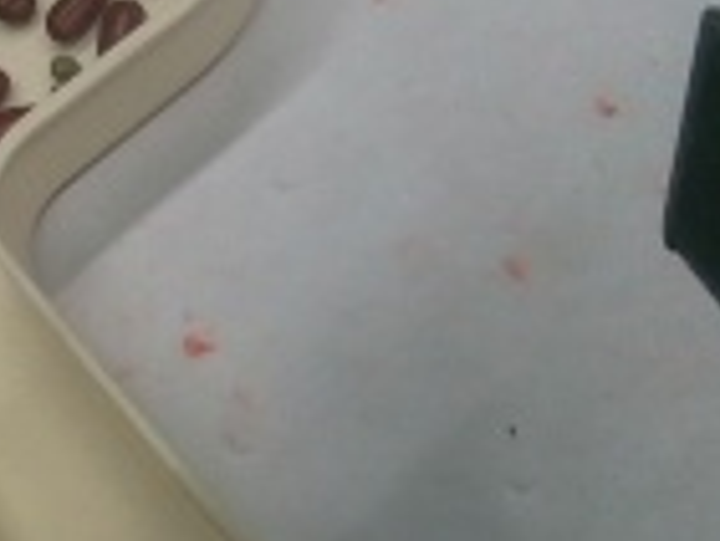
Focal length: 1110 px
Please report the distance between the lens and the spot at pixel <283, 410>. Use inches. Number only.
=> 6.0
What is the distance between the spot at pixel <548, 63> and the spot at pixel <222, 165>, measured point to point? Use inches. Number only.
=> 2.1
Depth comparison between the spot at pixel <385, 2> and the spot at pixel <691, 487>: which is farther?
=> spot at pixel <385, 2>
Pick the farther one: the spot at pixel <2, 12> or the spot at pixel <411, 329>.
=> spot at pixel <2, 12>
dist the spot at pixel <411, 329> to the spot at pixel <2, 12>? Use inches. Number only.
=> 3.6
Need depth of the spot at pixel <548, 63> from the camera. Use inches. Number only.
=> 6.8
From this vantage point, how far off is the spot at pixel <222, 165>? Use inches. Number only.
=> 6.8
